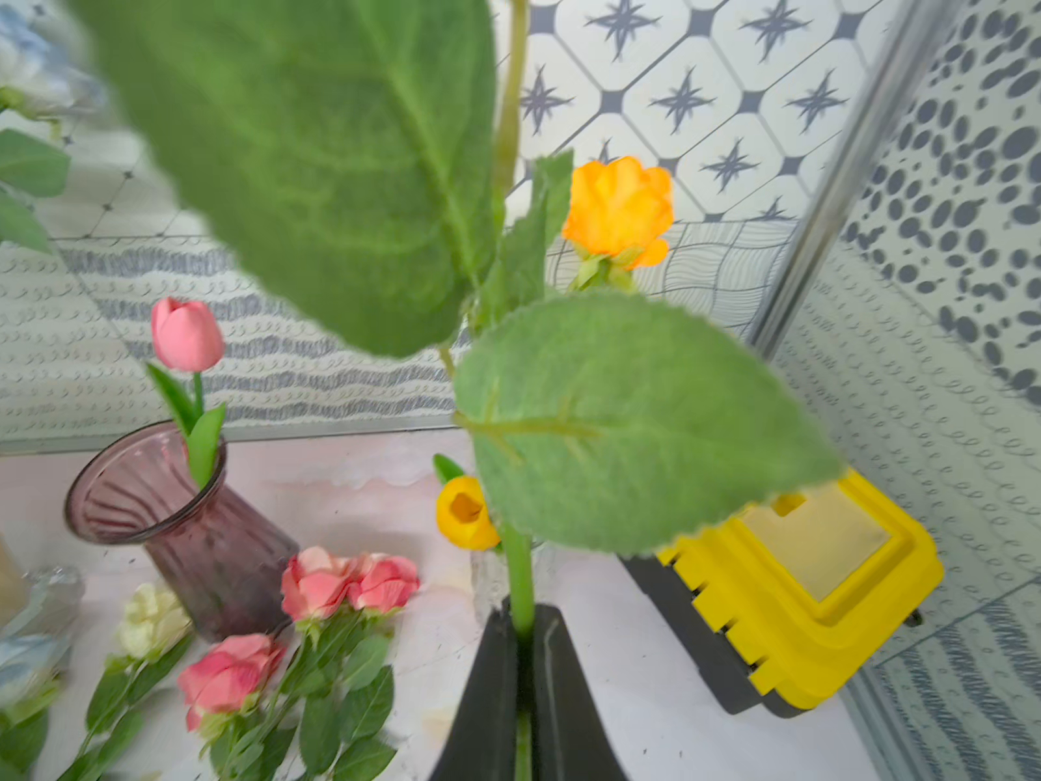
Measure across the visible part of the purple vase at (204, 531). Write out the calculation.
Physical span ≈ 18.0 cm
Edges: (103, 450), (279, 592)
Apparent span = √((279 − 103)² + (592 − 450)²) = 226 px
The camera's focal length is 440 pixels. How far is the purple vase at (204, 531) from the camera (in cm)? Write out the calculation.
Depth = focal length × physical span ÷ apparent span = 440 × 18.0 ÷ 226 = 35.0 cm
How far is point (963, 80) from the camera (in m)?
0.360
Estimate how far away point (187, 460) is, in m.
0.326
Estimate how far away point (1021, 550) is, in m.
0.333
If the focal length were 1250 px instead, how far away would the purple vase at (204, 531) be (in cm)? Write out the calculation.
Depth = focal length × physical span ÷ apparent span = 1250 × 18.0 ÷ 226 = 99.6 cm
